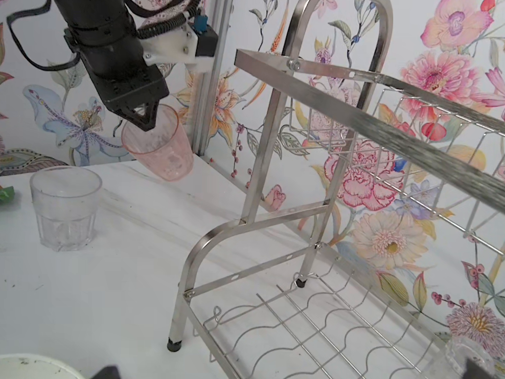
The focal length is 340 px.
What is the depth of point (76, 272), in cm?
46.3
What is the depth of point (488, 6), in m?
0.493
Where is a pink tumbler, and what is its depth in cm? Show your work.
Position in the image: (161, 147)
Endpoints: (138, 161), (185, 133)
Span in pixels = sqrt((185 - 138)^2 + (161 - 133)^2) = 55 px
True span: about 7.0 cm
Distance = focal length * true span / span in pixels = 340 * 7.0 / 55 = 43.3 cm
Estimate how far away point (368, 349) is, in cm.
50.1
